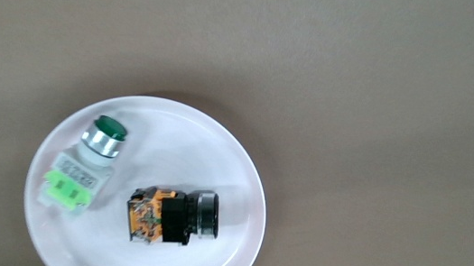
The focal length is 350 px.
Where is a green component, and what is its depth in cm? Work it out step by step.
Position in the image: (67, 192)
Edge pixels: (44, 176), (86, 206)
Size in pixels = sqrt((86 - 44)**2 + (206 - 176)**2) = 52 px
Actual size ~ 3.6 cm
Depth = focal length * actual size / size in pixels = 350 * 3.6 / 52 = 24.2 cm
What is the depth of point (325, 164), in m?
0.28
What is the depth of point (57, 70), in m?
0.26
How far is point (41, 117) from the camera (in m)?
0.27
